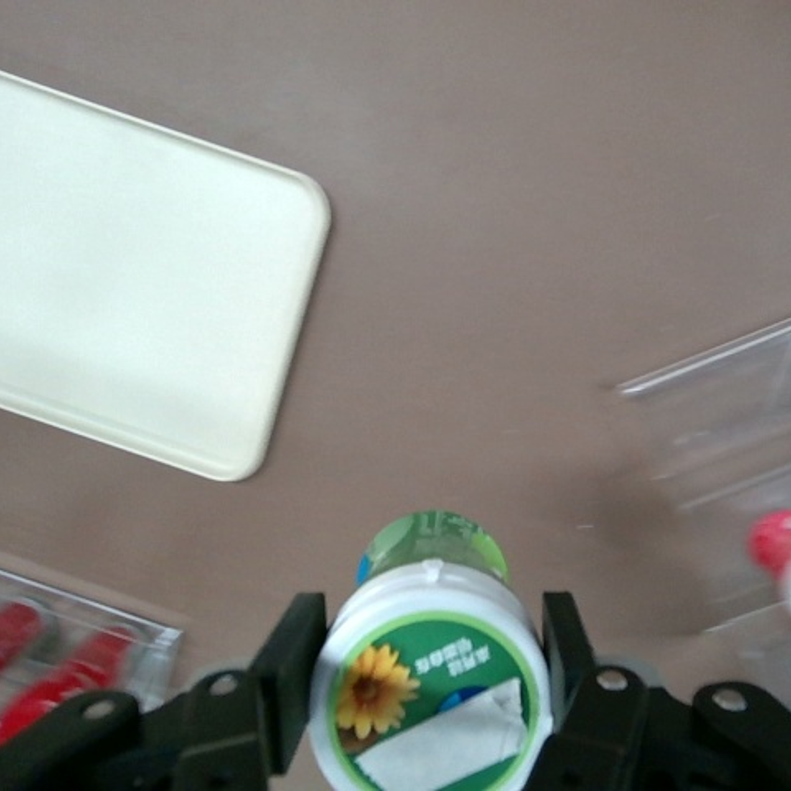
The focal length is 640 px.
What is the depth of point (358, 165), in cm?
50.9
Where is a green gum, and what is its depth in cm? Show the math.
Position in the image: (430, 668)
Opposite edges: (322, 650), (539, 650)
Span in the image = 539 − 322 = 217 px
Actual span ≈ 4.7 cm
Depth = focal length × actual span ÷ span in the image = 640 × 4.7 ÷ 217 = 13.9 cm
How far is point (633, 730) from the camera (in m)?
0.092
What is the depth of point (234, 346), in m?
0.533
